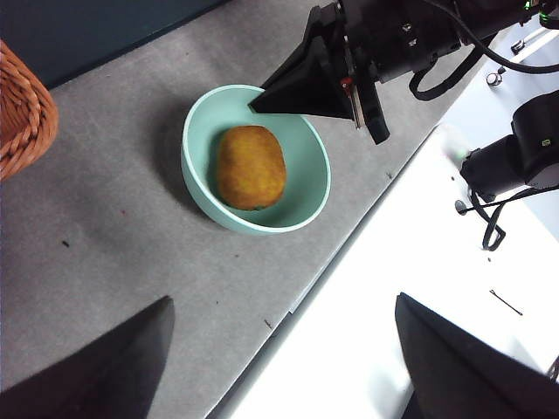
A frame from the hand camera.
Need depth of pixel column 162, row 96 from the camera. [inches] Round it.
about 13 in

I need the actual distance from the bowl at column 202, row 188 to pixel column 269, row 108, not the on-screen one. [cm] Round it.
about 10 cm

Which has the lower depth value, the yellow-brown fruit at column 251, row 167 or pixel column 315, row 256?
the yellow-brown fruit at column 251, row 167

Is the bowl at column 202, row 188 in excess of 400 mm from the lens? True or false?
false

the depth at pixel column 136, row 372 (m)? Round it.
about 0.10 m

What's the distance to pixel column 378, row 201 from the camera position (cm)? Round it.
about 42 cm

